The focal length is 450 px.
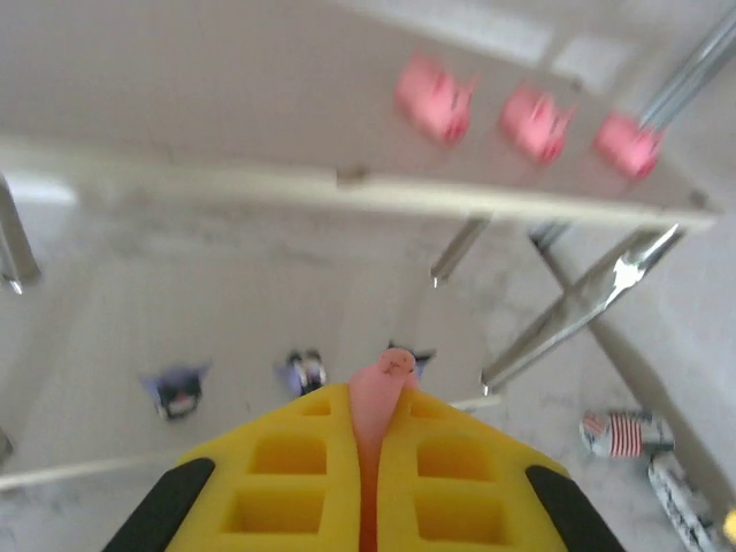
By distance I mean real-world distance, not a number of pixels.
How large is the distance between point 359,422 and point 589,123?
1.177 ft

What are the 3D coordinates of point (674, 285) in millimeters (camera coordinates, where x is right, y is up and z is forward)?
(494, -19, 715)

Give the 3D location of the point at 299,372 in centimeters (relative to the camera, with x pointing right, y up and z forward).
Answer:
(-6.0, -8.8, 40.3)

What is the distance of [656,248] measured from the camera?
0.356 m

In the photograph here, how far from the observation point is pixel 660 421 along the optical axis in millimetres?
639

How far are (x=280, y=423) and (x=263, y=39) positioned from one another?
224mm

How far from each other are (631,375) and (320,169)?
0.791 metres

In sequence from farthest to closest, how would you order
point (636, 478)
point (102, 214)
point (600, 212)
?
point (636, 478) → point (102, 214) → point (600, 212)

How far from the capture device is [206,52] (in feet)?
0.672

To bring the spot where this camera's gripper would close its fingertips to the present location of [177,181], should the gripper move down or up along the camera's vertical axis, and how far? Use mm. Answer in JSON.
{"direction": "up", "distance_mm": 62}

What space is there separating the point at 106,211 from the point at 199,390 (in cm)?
33.6

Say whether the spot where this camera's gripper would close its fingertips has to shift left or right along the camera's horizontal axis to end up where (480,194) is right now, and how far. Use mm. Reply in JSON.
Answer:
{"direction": "right", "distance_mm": 54}

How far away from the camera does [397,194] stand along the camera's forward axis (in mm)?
201

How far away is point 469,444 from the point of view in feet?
0.227

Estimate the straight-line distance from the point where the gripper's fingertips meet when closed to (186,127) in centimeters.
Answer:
12.7

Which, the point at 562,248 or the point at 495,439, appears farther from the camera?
the point at 562,248

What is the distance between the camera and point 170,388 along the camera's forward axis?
1.081ft

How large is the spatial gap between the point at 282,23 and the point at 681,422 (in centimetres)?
80.1

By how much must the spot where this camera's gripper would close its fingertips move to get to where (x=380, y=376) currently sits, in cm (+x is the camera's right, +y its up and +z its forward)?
(0.2, 1.1, -1.2)

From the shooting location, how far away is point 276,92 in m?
0.205

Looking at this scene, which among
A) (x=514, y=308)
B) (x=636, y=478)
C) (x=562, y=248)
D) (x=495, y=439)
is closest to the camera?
(x=495, y=439)

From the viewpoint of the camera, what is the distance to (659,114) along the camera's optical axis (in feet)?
2.341

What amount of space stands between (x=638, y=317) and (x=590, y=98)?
50.1cm

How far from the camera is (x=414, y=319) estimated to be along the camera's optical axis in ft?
1.789

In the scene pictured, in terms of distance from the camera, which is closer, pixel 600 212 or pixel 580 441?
pixel 600 212

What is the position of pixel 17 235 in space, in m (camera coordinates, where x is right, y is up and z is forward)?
(-0.281, 0.031, 0.359)

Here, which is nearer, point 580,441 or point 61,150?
point 61,150
